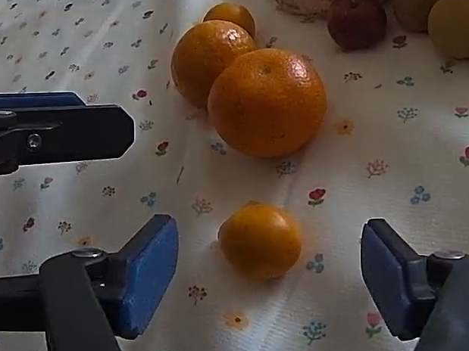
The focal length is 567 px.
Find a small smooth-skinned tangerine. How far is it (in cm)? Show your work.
Position in the image: (260, 241)
Edge pixels: (233, 212), (290, 268)
Size in pixels = sqrt((290 - 233)^2 + (268 - 212)^2) = 80 px
Actual size: about 2.6 cm
Distance = focal length * actual size / size in pixels = 567 * 2.6 / 80 = 18.4 cm
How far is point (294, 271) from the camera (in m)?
0.179
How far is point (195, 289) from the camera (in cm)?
18.1
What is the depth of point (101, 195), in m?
0.239
